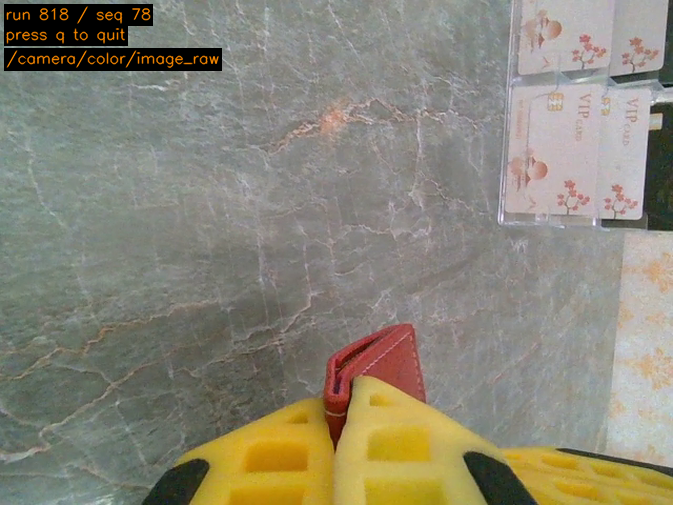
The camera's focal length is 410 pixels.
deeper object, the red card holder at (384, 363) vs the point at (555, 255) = The point at (555, 255).
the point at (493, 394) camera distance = 294 mm.
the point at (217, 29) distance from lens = 133 mm.
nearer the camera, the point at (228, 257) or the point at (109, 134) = The point at (109, 134).
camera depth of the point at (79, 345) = 111 mm.
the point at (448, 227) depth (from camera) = 239 mm.
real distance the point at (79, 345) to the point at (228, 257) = 51 mm.
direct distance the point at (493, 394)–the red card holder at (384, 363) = 217 mm.
